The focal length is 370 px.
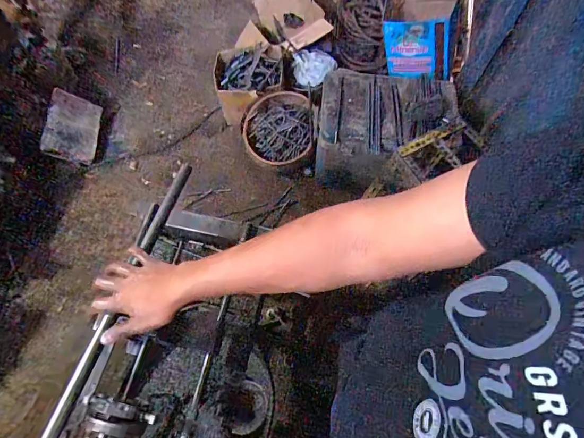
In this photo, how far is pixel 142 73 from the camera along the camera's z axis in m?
1.882

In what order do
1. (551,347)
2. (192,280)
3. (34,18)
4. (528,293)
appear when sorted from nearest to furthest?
(551,347) → (528,293) → (192,280) → (34,18)

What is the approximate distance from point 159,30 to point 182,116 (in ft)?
2.142

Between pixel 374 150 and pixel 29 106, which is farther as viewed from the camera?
pixel 29 106

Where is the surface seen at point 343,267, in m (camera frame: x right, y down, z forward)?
(0.050, 0.046, 0.359)

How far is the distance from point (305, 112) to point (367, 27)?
613mm

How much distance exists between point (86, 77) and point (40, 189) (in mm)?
577

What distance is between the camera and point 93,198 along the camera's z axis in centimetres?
157.1

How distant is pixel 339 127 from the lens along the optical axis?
1264 mm

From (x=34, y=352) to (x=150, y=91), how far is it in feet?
4.016

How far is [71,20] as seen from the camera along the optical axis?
6.638 feet

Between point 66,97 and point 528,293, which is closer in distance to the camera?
point 528,293

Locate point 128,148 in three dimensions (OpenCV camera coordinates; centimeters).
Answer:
(-74.3, -32.3, 170.2)

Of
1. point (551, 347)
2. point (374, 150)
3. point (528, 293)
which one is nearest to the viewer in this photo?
point (551, 347)

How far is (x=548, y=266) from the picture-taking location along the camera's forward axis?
0.196 metres

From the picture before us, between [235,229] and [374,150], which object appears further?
[374,150]

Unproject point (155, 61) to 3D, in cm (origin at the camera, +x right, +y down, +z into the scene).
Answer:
(-69.3, -80.3, 190.4)

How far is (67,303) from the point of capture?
1.422m

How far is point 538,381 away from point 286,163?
136.5 centimetres

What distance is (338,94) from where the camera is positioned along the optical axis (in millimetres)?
1300

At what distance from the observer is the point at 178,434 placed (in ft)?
1.986

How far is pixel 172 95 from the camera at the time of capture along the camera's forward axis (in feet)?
5.925

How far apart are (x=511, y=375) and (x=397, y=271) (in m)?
0.152
